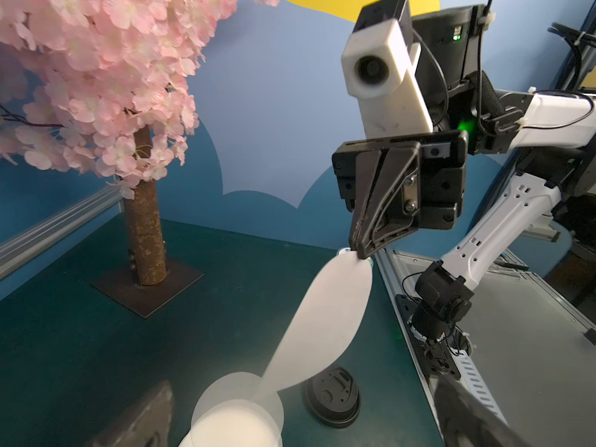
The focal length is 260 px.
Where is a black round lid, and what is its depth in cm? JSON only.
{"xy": [330, 389], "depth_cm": 38.7}
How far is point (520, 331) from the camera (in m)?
0.60
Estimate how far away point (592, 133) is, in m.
0.36
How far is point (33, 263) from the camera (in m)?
0.44
